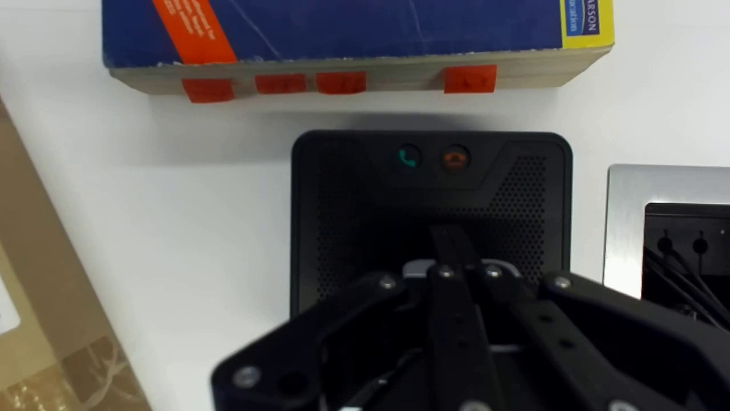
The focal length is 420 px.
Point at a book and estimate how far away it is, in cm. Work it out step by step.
Location: (342, 31)
Endpoints: (102, 51), (609, 51)
Size in the image = 609 - 102 = 507 px
Physical size: about 24.2 cm
Distance = focal length * physical size / size in the image = 420 * 24.2 / 507 = 20.0 cm
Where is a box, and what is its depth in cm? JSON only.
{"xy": [359, 172], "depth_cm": 17.8}
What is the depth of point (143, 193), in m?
0.251
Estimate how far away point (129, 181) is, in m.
0.250
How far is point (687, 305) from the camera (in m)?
0.258
